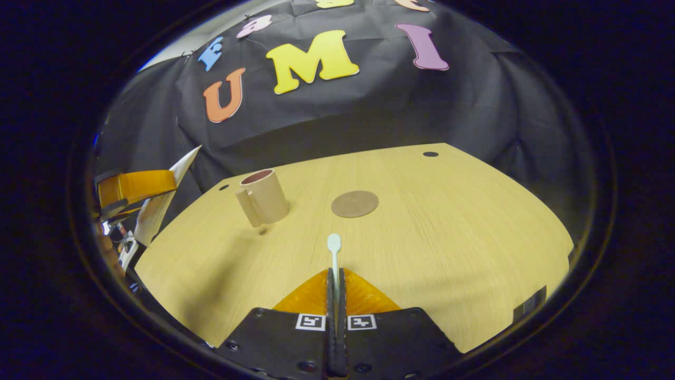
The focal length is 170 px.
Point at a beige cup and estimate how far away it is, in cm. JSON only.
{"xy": [262, 197], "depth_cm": 28.1}
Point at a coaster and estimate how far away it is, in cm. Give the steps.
Pixel: (354, 203)
Edges: (331, 206), (378, 202)
Size in the image = √((378 - 331)² + (206 - 202)²) = 47 px
Real size ≈ 8.8 cm
Depth = focal length × real size / size in the image = 170 × 8.8 / 47 = 31.8 cm
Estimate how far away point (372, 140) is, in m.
0.599
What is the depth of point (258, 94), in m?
0.555
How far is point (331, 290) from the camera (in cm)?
10.2
